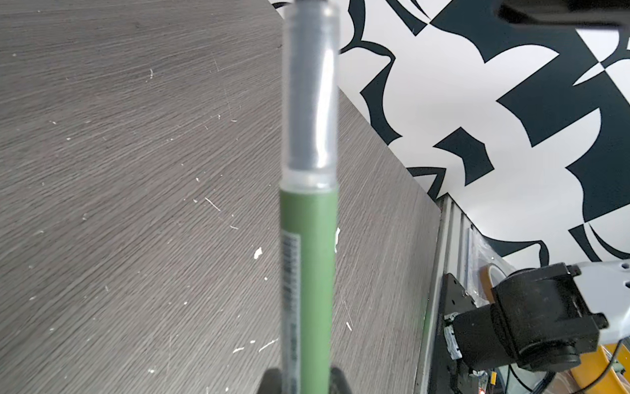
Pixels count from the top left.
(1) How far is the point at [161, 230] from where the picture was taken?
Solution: Approx. 24.8 cm
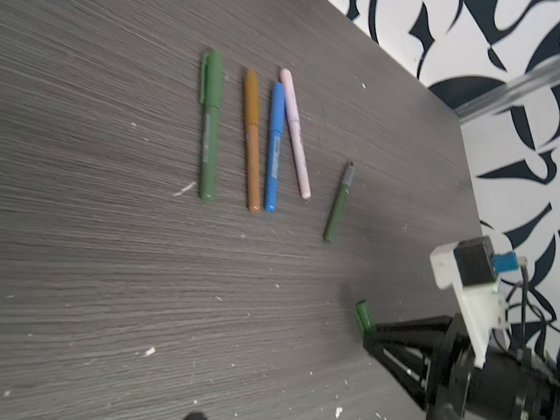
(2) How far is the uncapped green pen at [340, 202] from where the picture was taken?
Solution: Approx. 42.2 cm
